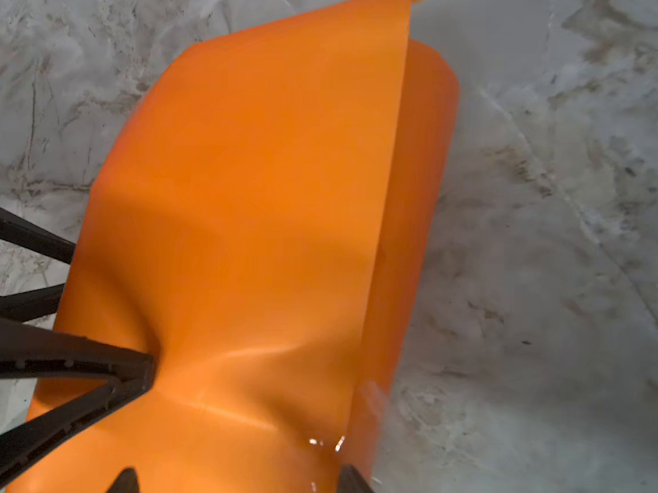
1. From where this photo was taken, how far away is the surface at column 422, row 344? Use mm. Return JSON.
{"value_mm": 199}
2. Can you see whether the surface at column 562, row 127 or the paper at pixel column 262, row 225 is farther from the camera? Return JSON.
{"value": "surface at column 562, row 127"}
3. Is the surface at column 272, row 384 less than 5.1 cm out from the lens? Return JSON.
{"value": false}
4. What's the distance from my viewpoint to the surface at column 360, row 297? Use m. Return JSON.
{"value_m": 0.123}
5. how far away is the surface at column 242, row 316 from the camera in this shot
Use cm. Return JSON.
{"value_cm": 13.0}
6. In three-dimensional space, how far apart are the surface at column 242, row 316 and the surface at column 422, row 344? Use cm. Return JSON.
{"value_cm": 10.2}
